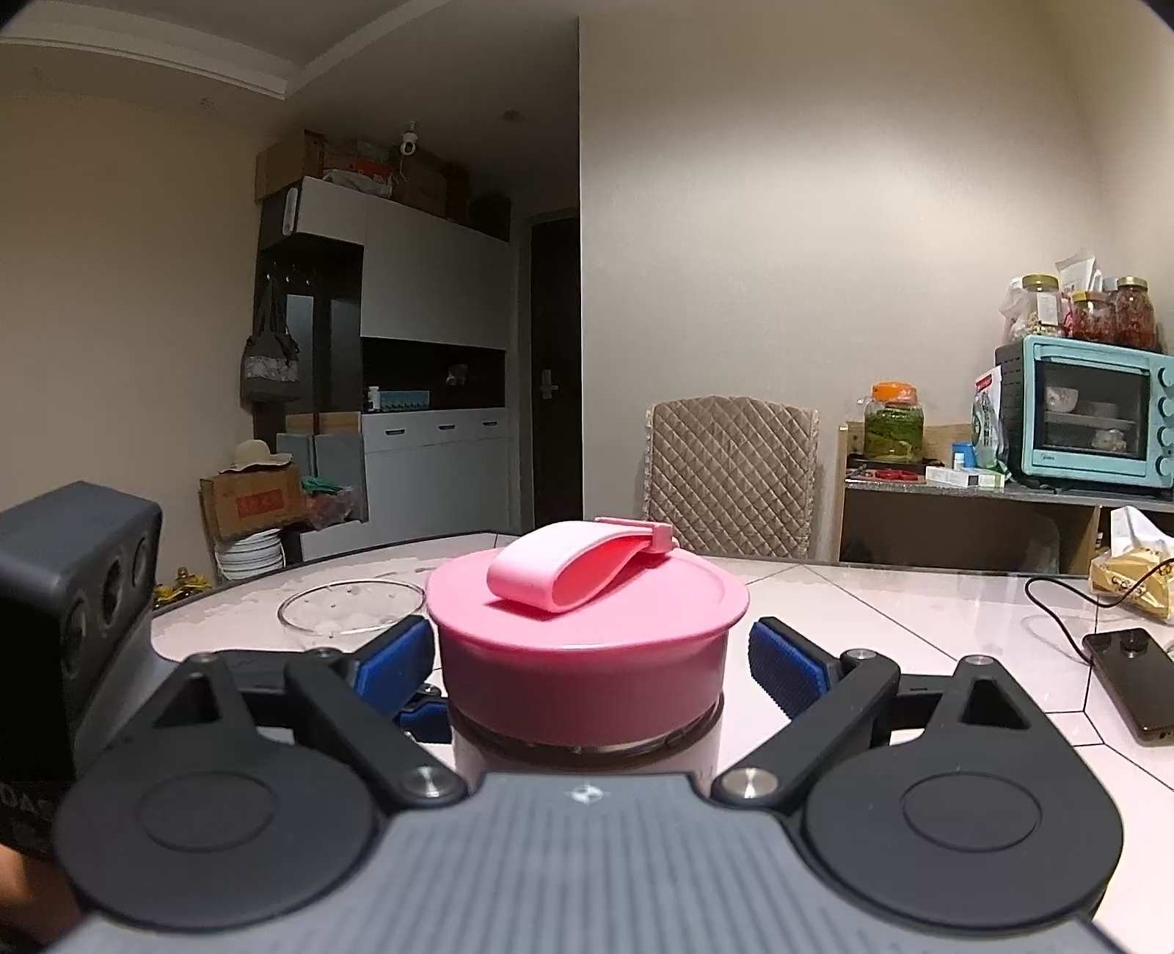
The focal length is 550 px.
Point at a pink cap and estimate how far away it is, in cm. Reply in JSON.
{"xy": [580, 634], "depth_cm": 10.7}
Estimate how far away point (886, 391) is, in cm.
106.8
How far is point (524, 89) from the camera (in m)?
1.82
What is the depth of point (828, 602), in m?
0.49
